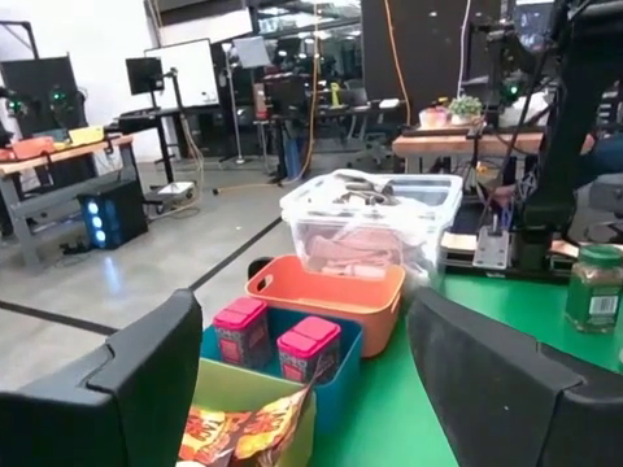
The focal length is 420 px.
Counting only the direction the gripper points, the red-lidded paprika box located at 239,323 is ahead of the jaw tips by 34.5 centimeters.
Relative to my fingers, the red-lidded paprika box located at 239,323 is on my left.
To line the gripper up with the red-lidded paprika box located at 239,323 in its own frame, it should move 4.2 centimeters left and 21.6 centimeters down.
